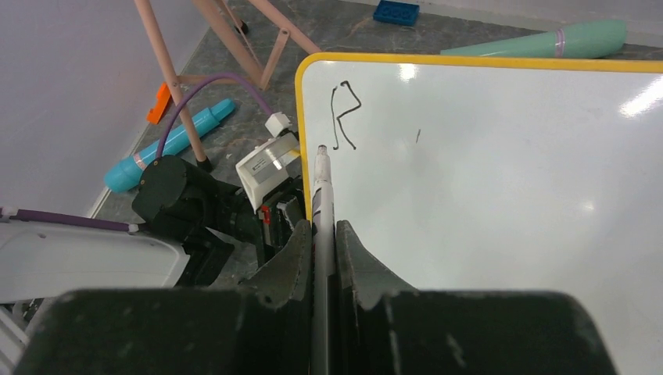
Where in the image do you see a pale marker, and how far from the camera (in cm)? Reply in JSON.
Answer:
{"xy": [322, 203], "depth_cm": 13.9}

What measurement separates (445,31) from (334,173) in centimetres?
33.1

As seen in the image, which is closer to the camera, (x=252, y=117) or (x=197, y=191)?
(x=197, y=191)

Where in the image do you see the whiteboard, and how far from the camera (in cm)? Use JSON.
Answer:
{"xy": [484, 203], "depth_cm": 25.5}

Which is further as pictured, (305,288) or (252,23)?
(252,23)

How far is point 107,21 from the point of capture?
1.751ft

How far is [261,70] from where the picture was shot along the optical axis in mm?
492

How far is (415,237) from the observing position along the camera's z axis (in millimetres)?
296

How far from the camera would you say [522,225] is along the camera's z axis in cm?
24.9

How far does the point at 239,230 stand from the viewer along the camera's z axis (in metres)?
0.363

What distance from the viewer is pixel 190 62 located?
2.043 feet

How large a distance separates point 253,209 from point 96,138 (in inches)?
16.49

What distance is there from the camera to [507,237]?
25.9cm

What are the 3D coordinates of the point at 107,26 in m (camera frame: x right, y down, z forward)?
(-0.357, -0.261, 0.536)

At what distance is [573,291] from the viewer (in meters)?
0.254

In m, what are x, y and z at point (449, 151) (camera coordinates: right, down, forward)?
(0.089, -0.028, 0.250)

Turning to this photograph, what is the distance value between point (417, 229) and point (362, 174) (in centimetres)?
6.7

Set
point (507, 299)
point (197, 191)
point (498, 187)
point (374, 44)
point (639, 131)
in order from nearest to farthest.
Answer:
point (507, 299)
point (639, 131)
point (498, 187)
point (197, 191)
point (374, 44)

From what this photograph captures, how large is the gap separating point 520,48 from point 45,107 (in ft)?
2.225

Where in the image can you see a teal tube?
(172, 144)
